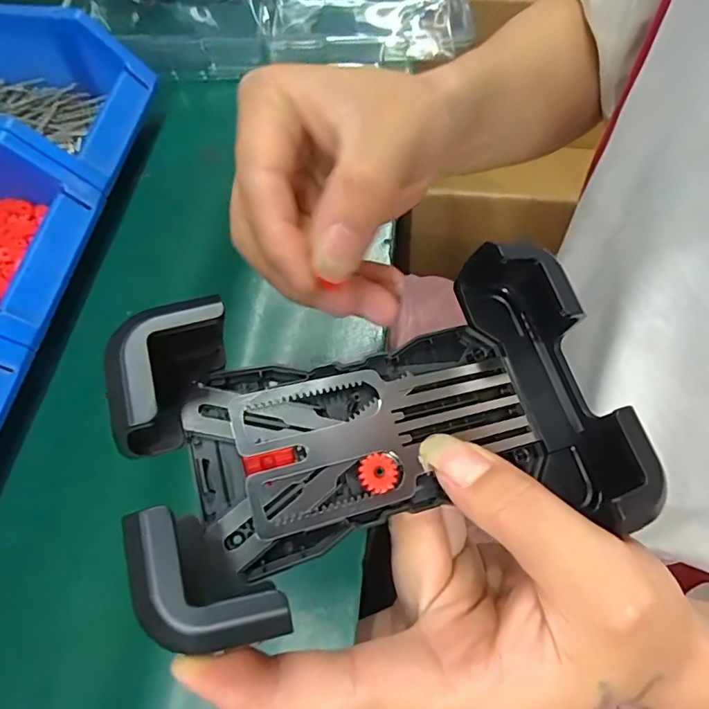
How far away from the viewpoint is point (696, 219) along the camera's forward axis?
230 millimetres

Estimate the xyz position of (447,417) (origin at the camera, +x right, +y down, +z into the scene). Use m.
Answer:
(0.031, 0.021, 0.167)

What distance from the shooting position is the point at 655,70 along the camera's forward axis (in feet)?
0.81

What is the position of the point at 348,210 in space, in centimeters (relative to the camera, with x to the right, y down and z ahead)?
(-0.2, -4.5, 15.8)

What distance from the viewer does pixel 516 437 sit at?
0.559ft

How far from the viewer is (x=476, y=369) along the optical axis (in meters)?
0.18

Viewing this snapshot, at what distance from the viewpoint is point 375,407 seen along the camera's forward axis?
0.537 feet

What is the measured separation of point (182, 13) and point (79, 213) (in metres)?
0.28

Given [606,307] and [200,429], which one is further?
[606,307]

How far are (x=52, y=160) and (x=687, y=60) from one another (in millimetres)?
361

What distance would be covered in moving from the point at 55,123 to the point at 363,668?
455 mm

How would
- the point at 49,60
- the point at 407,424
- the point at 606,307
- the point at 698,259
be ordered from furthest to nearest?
the point at 49,60 → the point at 606,307 → the point at 698,259 → the point at 407,424

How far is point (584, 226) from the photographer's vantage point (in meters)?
0.32

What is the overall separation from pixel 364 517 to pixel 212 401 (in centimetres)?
5.7

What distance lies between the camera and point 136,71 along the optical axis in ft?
1.28

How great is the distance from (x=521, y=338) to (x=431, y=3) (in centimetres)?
44.6

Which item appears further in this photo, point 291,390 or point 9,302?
point 9,302

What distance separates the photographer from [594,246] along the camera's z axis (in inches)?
12.04

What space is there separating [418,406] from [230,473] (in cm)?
6.3

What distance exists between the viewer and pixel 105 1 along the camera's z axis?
0.49 m

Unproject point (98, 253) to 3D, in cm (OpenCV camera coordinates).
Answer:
(-18.0, -7.1, 35.7)

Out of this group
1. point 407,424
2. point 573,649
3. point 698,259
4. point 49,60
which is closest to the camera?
point 573,649

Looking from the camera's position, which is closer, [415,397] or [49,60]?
[415,397]
